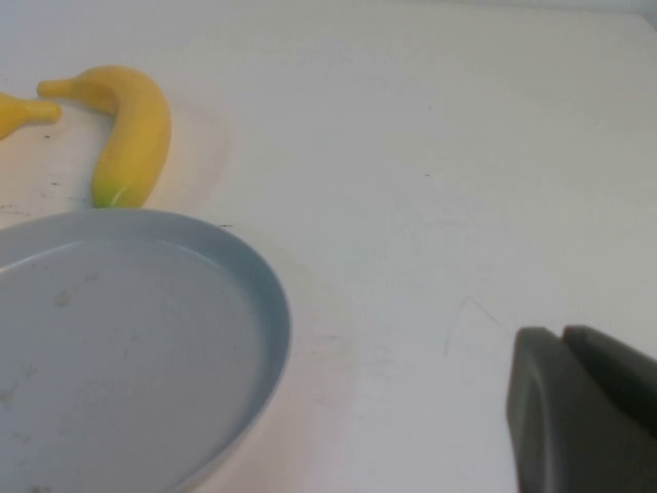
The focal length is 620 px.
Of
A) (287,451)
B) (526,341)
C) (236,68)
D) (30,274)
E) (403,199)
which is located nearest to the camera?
(526,341)

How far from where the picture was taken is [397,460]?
0.282m

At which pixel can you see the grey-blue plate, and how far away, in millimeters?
(134, 340), 319 millimeters

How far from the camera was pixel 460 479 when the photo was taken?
0.913 ft

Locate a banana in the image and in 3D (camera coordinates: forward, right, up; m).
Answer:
(128, 135), at (0.400, -0.126, 0.080)

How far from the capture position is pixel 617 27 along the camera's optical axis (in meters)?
0.711

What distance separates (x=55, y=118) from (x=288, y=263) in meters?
0.232

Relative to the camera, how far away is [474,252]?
39.6 centimetres

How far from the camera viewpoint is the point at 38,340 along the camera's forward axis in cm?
31.6

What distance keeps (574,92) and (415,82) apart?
146mm

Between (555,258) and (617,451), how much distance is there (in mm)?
343

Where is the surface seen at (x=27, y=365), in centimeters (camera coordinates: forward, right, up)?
(30.4, -14.5, -5.1)

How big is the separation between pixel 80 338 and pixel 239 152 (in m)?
0.199

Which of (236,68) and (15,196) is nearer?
(15,196)

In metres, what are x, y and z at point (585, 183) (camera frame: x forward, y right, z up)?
(0.465, 0.192, 0.057)

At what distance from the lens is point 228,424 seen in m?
0.283

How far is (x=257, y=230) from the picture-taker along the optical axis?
0.398 metres

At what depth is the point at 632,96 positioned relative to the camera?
582 mm

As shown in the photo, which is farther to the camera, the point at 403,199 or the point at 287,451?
the point at 403,199
